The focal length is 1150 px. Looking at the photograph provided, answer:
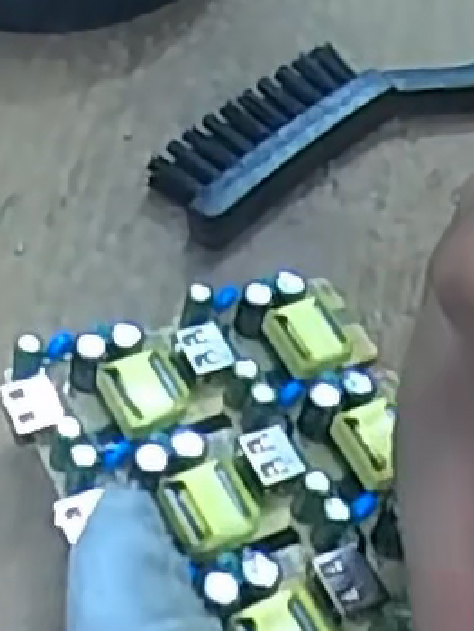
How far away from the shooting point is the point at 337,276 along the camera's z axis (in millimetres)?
294

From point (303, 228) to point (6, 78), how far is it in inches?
4.02

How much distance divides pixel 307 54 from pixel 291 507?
5.33 inches

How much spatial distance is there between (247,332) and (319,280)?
0.027 m

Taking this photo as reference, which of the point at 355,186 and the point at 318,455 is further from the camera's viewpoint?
the point at 355,186

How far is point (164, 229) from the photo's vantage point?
0.304 meters

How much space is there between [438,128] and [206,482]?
5.21 inches

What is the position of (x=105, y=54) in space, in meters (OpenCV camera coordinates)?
(-0.039, -0.077, 0.335)

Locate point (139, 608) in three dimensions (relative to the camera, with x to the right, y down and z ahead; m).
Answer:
(-0.016, 0.048, 0.197)

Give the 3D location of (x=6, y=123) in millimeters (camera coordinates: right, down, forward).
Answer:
(-66, -55, 322)

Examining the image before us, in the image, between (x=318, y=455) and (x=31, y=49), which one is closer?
(x=318, y=455)

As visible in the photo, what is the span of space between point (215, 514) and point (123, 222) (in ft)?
0.321

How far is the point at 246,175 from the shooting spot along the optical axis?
29.2 cm

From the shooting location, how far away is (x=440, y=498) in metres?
0.186

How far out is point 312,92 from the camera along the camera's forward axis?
31.7 centimetres

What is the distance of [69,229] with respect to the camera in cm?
30.3

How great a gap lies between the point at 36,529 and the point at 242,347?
0.063 m

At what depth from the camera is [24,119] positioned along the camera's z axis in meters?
0.323

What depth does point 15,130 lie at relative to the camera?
0.320 meters

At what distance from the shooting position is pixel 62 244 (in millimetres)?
301
